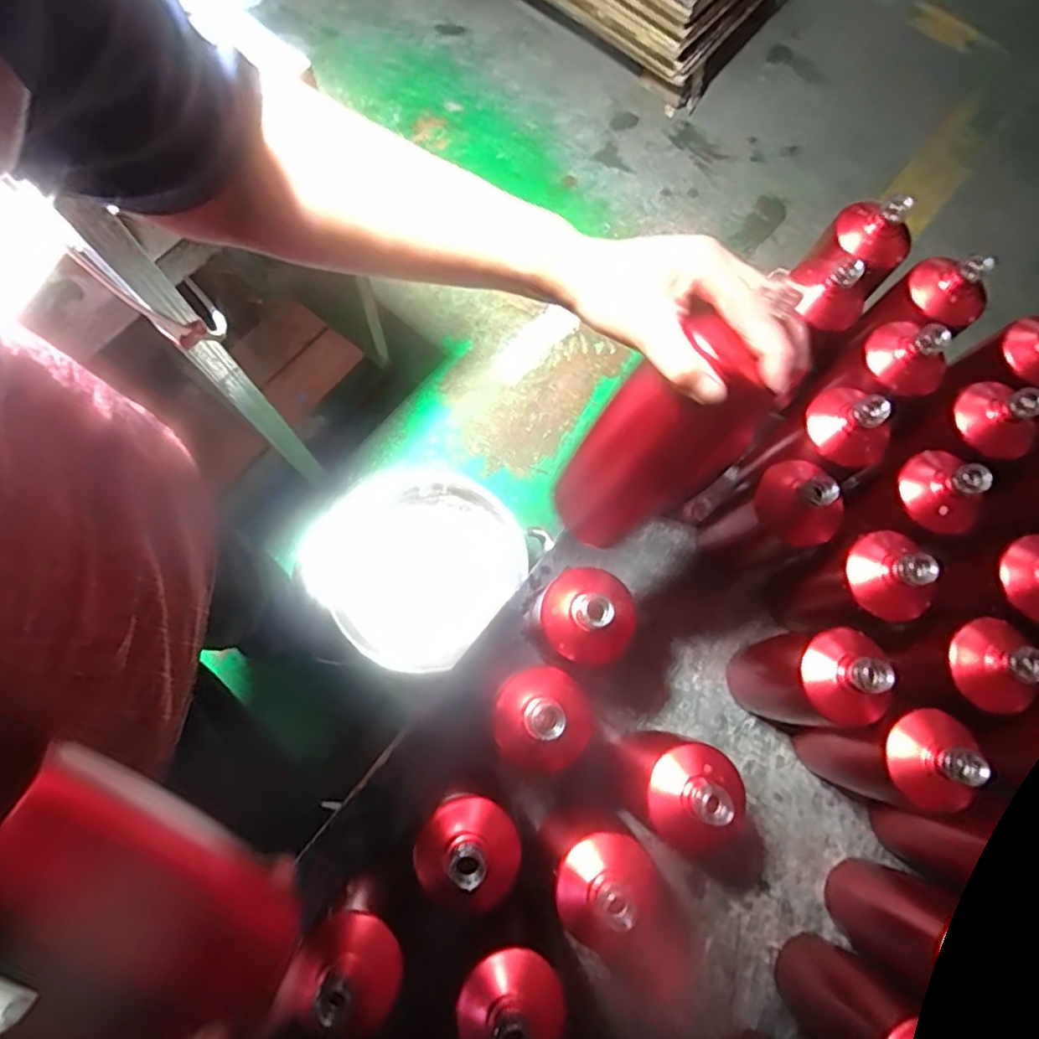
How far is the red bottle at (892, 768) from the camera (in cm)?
55.4
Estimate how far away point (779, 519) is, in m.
0.562
